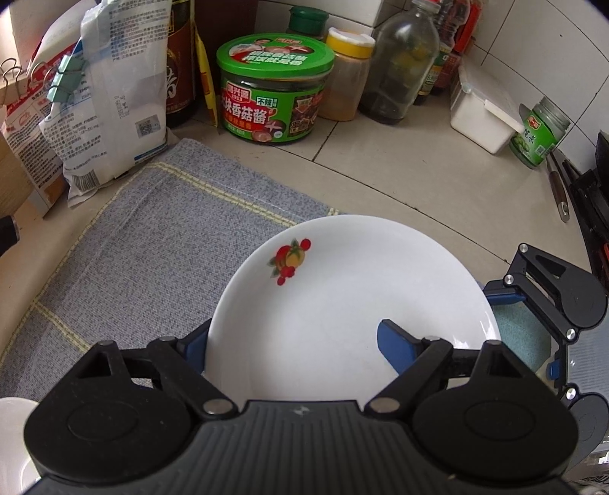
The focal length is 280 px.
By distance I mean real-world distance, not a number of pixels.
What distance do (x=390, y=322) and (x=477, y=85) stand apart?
372mm

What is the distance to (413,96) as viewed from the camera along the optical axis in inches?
10.67

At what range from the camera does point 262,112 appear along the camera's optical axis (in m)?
0.210

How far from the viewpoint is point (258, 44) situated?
0.201 meters

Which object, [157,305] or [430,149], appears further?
[430,149]

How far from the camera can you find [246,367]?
5.29 inches

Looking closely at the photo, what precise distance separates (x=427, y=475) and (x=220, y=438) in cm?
4.2

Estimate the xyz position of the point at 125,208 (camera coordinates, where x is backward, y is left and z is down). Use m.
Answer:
(-0.182, 0.133, -0.036)

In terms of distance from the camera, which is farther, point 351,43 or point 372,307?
point 351,43

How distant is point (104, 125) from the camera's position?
154 millimetres

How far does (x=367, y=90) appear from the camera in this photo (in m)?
0.275

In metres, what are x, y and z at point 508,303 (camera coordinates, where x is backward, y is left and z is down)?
(-0.160, -0.146, 0.034)

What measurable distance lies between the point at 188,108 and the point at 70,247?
0.555 feet

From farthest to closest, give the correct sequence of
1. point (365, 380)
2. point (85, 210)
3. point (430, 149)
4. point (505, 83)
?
1. point (505, 83)
2. point (430, 149)
3. point (85, 210)
4. point (365, 380)

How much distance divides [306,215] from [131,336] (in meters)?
0.146

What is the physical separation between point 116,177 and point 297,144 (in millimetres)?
166

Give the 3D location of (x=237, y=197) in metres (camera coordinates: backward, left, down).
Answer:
(-0.206, 0.048, -0.044)

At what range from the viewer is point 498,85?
1.118 ft

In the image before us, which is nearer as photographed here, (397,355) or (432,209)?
(397,355)

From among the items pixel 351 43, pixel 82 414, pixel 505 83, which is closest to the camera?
pixel 82 414

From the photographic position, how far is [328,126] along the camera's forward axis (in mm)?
276

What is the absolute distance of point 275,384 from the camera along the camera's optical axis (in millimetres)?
138

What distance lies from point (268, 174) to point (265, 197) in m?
0.030
